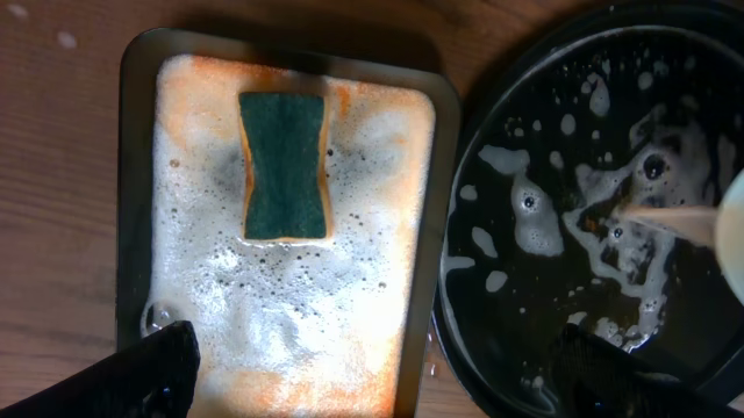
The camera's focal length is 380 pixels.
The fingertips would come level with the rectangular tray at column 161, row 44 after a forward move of 0.156 m.
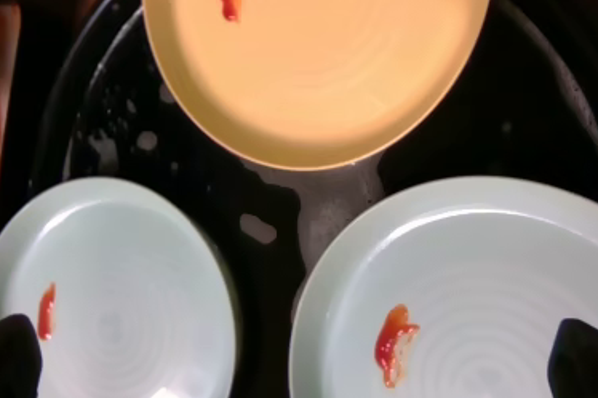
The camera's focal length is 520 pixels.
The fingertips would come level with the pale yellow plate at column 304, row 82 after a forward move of 0.191 m.
